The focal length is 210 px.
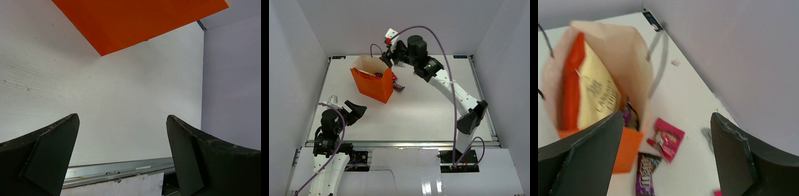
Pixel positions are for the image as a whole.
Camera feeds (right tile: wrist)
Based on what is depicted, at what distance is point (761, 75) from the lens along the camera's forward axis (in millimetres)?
531

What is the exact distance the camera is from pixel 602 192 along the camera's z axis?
0.11 meters

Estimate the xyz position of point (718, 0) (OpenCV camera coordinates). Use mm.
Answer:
(135, -263, 555)

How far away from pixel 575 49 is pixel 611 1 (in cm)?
47.6

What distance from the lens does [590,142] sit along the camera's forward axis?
97mm

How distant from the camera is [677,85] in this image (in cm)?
67.9

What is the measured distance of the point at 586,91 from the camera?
1.116ft

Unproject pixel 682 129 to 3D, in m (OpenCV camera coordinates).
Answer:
(0.042, 0.089, 0.604)

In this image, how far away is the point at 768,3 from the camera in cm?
44.8

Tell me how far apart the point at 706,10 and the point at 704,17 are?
0.03 meters

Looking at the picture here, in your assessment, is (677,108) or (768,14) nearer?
(768,14)

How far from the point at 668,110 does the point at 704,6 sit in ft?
1.06

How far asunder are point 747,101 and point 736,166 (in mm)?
546

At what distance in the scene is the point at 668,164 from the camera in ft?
1.78

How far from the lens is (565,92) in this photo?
0.34 meters

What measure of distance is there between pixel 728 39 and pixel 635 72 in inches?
11.76

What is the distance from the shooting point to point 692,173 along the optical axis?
1.786 feet

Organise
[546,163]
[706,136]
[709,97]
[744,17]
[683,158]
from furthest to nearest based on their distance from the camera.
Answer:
1. [709,97]
2. [706,136]
3. [683,158]
4. [744,17]
5. [546,163]

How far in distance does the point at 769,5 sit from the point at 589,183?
500 mm

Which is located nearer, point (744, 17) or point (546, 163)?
point (546, 163)

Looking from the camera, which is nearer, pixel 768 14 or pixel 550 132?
pixel 768 14

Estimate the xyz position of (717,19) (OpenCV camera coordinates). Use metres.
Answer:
(0.137, -0.222, 0.581)

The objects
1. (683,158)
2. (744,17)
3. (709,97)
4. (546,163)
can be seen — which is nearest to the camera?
(546,163)
